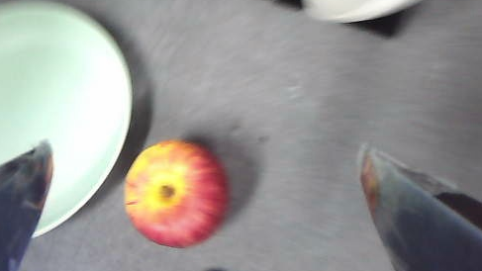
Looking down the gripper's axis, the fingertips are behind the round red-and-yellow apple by 0.12 m.
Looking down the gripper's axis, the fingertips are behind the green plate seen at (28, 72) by 0.25 m.
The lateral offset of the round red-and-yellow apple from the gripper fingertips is 0.02 m to the left.
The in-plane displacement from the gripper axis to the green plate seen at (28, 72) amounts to 0.16 m to the left and 0.07 m down.
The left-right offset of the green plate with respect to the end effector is 0.16 m to the left.
